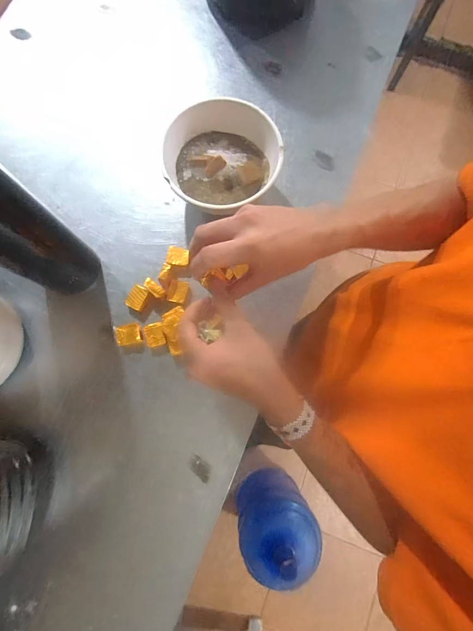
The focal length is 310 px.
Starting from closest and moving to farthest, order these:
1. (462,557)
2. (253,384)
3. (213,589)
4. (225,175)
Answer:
(462,557) → (253,384) → (225,175) → (213,589)

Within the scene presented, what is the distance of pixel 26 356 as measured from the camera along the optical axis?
448 millimetres

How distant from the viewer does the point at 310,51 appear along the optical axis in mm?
491

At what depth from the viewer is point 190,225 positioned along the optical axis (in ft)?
1.435

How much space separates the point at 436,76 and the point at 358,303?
5.978 feet

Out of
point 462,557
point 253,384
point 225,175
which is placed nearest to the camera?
point 462,557

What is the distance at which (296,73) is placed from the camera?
48.5 centimetres

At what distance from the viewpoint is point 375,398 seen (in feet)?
1.041

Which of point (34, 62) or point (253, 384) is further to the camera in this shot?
point (34, 62)

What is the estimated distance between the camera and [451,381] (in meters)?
0.235

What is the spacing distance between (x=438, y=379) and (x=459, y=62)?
2147 mm

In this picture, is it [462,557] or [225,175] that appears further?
[225,175]

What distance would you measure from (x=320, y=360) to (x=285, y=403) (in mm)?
187

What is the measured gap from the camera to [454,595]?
223 mm

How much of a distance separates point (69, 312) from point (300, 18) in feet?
1.976

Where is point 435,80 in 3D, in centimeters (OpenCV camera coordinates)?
(97.9, -115.6, 152.1)

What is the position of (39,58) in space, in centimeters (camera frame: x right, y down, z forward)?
(-31.2, -40.8, 48.9)

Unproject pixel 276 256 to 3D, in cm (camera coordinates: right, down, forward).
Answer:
(3.6, -5.3, 27.7)

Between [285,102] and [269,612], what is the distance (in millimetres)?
1716

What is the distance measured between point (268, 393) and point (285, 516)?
87.4 centimetres

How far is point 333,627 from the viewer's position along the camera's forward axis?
51.09 inches

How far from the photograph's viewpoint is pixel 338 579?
139.1 cm

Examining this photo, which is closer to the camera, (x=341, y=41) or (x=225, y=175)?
(x=225, y=175)
